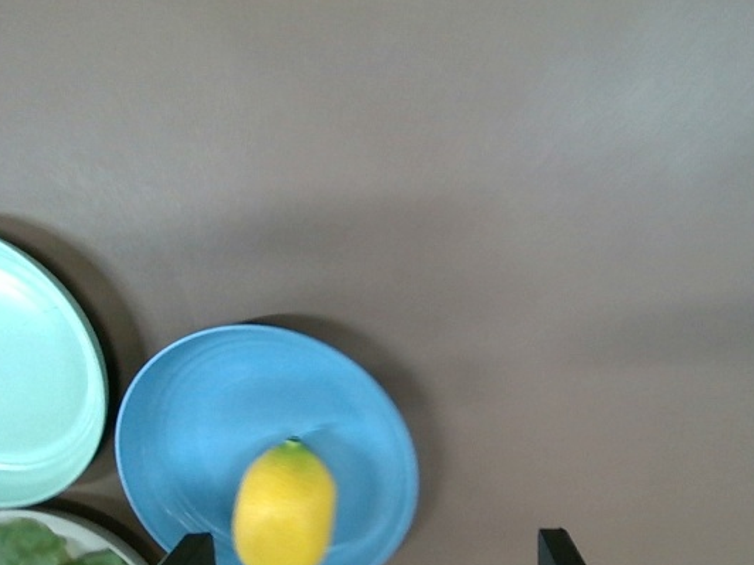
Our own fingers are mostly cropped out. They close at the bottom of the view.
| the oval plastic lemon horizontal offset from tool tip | Left by 6.4 cm |
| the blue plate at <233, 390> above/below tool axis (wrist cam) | Up by 0.3 cm |
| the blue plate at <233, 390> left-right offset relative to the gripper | Left by 10.7 cm |
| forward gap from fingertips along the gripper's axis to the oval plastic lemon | 15.0 cm |
